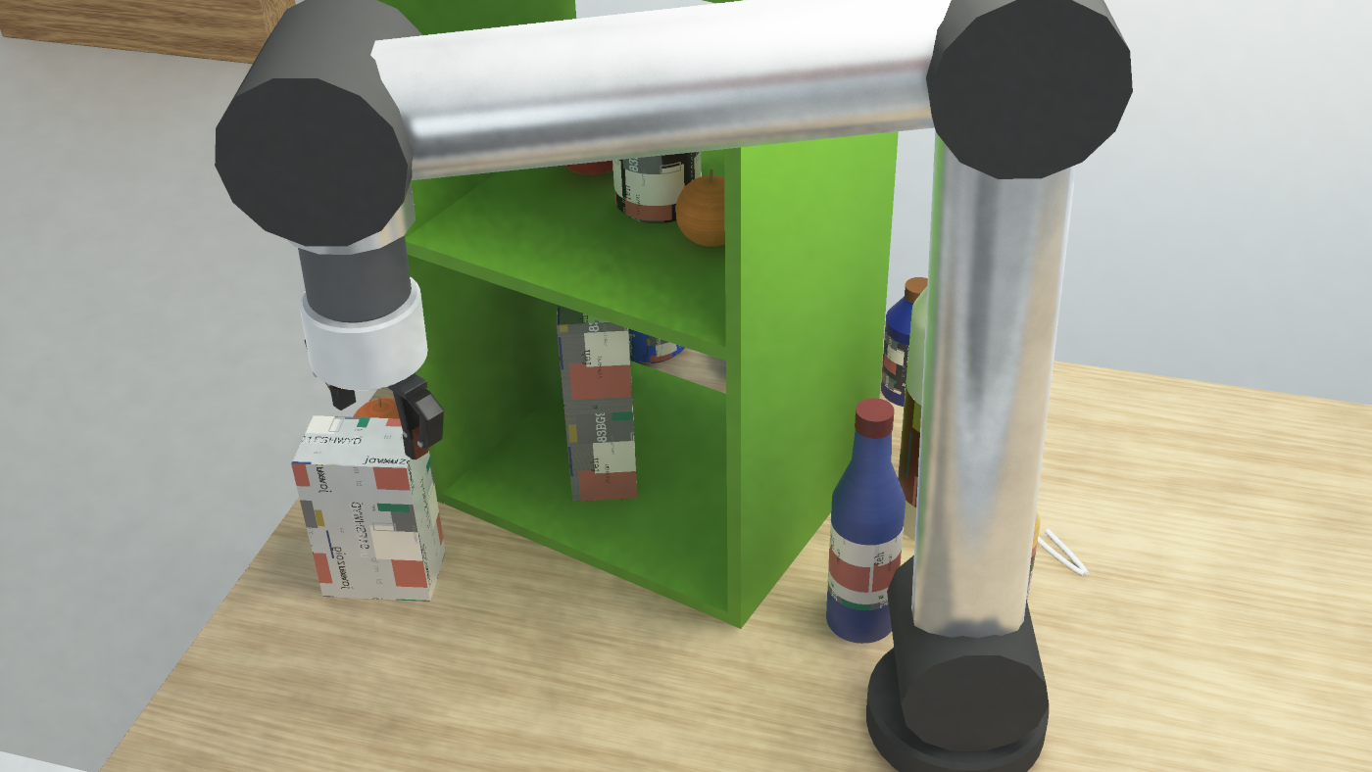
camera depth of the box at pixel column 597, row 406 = 134 centimeters
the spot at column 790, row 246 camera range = 113 centimeters
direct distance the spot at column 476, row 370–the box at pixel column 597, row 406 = 14 centimeters
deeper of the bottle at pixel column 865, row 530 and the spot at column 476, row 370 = the spot at column 476, row 370
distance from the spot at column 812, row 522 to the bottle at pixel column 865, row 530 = 18 centimeters
